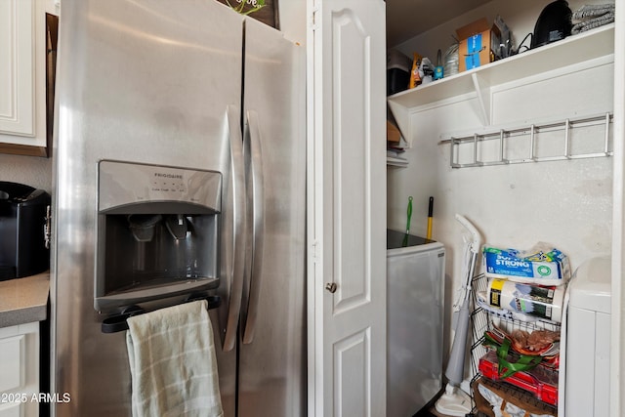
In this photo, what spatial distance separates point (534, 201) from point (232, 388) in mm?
1744

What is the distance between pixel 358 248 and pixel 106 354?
85cm

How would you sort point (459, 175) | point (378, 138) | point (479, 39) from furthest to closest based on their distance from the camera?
point (459, 175) > point (479, 39) > point (378, 138)

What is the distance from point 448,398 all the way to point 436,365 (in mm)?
221

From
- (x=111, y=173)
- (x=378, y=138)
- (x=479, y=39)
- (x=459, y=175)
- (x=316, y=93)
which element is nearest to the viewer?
(x=111, y=173)

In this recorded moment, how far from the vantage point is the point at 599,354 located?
0.96 metres

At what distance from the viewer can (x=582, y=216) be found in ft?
4.87

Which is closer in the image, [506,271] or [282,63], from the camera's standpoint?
[282,63]

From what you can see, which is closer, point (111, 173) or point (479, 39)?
point (111, 173)

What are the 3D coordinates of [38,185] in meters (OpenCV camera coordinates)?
(-1.19, -0.10, 1.29)

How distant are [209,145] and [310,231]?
0.45m

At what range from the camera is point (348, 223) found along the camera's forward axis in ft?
3.74

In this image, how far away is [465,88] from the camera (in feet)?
5.82

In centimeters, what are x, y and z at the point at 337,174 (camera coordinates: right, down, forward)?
(9, -13, 111)

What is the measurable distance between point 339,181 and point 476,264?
1.21 m

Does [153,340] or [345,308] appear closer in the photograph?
[153,340]

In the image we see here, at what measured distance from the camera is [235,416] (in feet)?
3.04

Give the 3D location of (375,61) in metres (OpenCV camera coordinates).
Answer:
(0.28, -0.65, 1.29)

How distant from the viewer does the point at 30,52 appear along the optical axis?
39.0 inches

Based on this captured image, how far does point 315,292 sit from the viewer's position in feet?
3.43

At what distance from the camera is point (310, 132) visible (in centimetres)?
106

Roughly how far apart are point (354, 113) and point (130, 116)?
0.79m

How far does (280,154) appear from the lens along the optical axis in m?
1.04
